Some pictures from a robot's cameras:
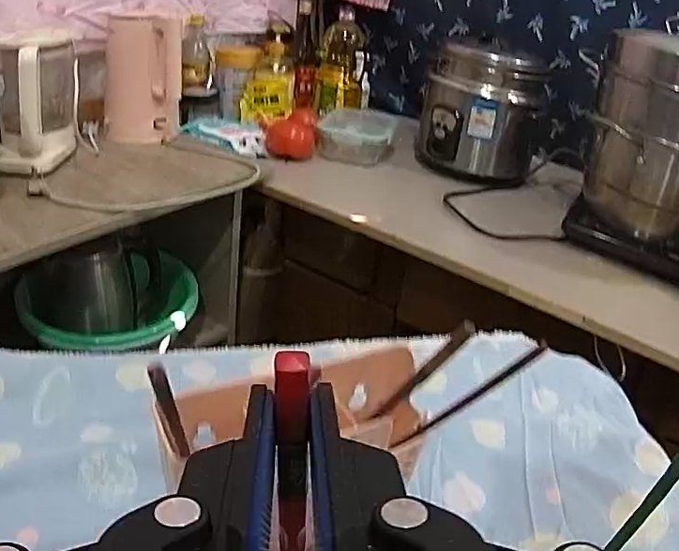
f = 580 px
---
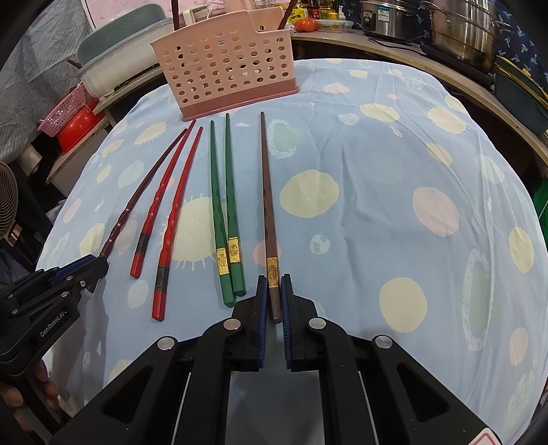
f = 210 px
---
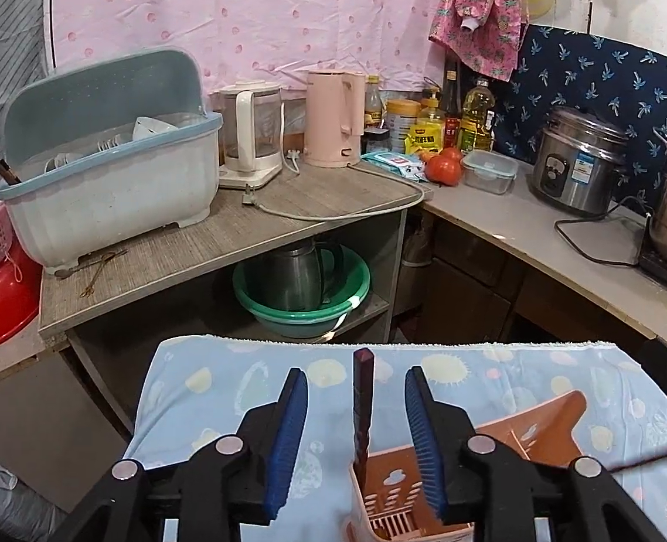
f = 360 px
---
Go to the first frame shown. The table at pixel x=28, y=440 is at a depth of 44.9 cm.
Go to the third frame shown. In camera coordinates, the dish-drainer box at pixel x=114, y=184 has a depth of 46.8 cm.
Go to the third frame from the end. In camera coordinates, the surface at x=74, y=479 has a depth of 42.7 cm.
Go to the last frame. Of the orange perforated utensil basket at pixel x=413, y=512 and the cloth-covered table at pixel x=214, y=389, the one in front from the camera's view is the orange perforated utensil basket.
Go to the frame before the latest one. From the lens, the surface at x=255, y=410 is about 8.3 cm away.
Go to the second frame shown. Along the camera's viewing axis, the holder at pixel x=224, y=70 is 23.2 cm out.
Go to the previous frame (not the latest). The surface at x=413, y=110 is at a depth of 21.6 cm.
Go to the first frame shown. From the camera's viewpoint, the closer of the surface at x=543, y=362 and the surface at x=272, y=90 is the surface at x=543, y=362.
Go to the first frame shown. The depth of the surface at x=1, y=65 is 76.4 cm.
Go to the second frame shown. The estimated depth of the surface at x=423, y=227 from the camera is 12.9 cm.
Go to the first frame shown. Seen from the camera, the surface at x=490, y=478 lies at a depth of 49.5 cm.
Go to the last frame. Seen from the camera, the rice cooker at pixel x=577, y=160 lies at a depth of 70.9 cm.
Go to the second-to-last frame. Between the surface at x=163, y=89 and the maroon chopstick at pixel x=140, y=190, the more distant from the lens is the surface at x=163, y=89.
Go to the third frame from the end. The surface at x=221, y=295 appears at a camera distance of 112.4 cm.
